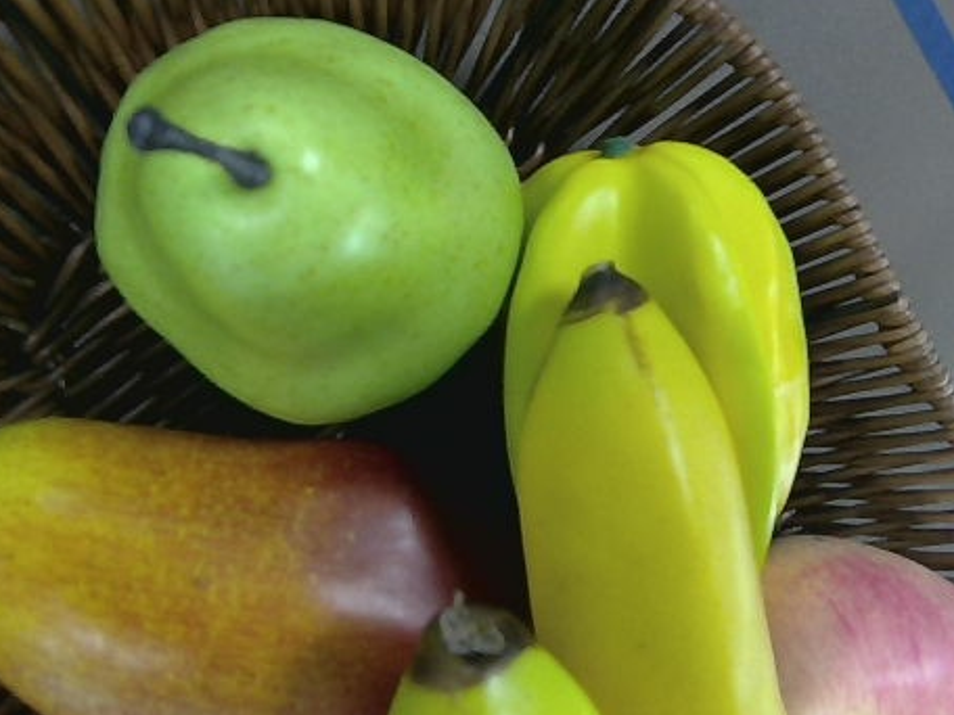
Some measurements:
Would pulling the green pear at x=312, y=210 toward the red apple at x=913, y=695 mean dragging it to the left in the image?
no

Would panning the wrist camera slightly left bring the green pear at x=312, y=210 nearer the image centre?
yes

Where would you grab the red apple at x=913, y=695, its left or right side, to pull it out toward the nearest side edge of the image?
right

